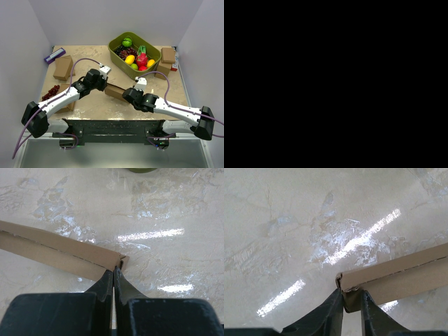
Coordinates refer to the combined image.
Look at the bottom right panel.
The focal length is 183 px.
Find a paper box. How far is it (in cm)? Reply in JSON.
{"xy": [434, 266], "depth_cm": 15.6}
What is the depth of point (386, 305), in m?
0.288
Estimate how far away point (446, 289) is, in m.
0.299
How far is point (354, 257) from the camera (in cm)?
28.8
